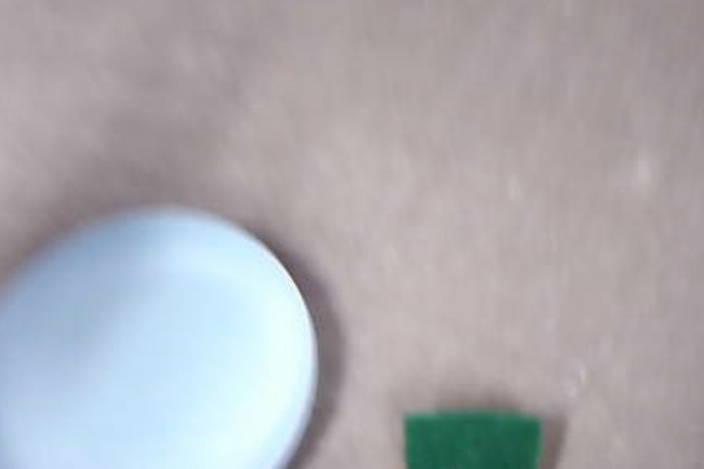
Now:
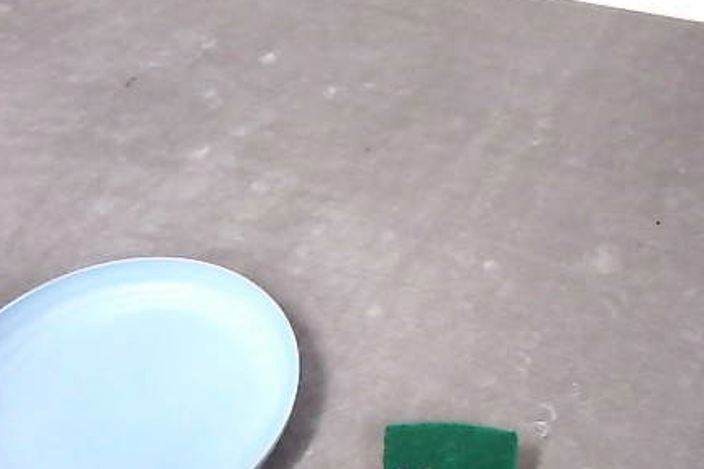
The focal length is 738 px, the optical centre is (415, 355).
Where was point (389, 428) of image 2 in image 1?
[408, 418]
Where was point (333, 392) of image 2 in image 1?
[353, 358]
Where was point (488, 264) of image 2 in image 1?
[512, 186]
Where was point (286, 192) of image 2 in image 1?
[285, 106]
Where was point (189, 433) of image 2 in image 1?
[213, 414]
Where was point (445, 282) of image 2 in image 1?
[465, 214]
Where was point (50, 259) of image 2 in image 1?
[49, 213]
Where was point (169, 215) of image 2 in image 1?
[163, 147]
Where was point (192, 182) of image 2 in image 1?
[183, 101]
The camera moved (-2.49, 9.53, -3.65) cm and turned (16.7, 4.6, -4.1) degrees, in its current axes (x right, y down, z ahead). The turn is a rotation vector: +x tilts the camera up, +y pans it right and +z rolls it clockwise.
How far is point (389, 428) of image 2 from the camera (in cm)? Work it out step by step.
Match in image 1: (408, 418)
Lens distortion: small
Without the rotation = (408, 418) rotated by (-16.7, -4.6, 4.1) degrees = (333, 645)
Disparity in y = 645 - 428 = 217 px
Pixels from centre = 645 - 355 = 290 px
Depth = (focal length * move down - pixels from centre * move ahead) / disparity = (738 * 9.53 - 290 * (-3.65)) / 217 = (7033.14 - (-1058.5)) / 217 = 8091.64 / 217 = 37.3 cm
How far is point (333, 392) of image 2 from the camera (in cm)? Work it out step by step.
Match in image 1: (353, 358)
Lens distortion: small
Without the rotation = (353, 358) rotated by (-16.7, -4.6, 4.1) degrees = (280, 574)
Disparity in y = 574 - 392 = 182 px
Pixels from centre = 574 - 355 = 219 px
Depth = (focal length * move down - pixels from centre * move ahead) / disparity = (738 * 9.53 - 219 * (-3.65)) / 182 = (7033.14 - (-799.35)) / 182 = 7832.49 / 182 = 43.0 cm
